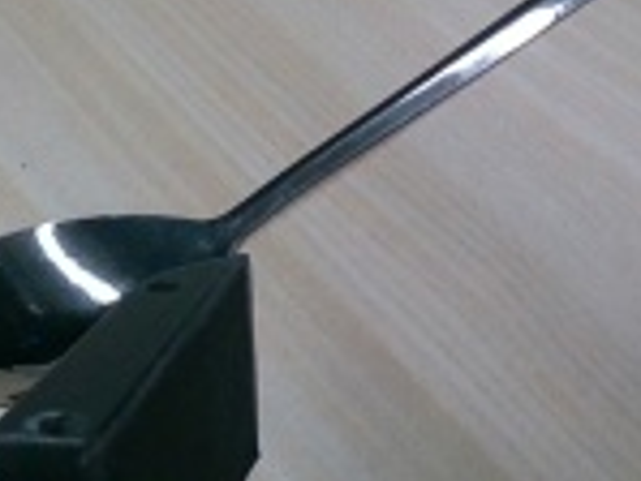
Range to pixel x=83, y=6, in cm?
Looks like 20.3 cm.
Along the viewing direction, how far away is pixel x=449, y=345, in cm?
I'd say 15.3 cm.
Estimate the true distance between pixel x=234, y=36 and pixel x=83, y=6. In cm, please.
I'd say 3.4 cm.
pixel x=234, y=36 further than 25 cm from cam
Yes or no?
no
